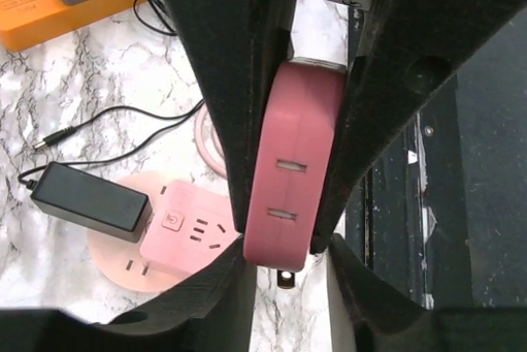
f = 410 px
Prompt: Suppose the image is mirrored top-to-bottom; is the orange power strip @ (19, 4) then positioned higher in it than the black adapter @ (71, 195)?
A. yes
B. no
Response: B. no

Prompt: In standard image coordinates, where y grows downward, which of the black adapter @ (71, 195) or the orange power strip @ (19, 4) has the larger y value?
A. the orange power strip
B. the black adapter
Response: B. the black adapter

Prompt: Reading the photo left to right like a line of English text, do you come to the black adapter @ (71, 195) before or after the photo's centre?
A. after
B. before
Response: B. before

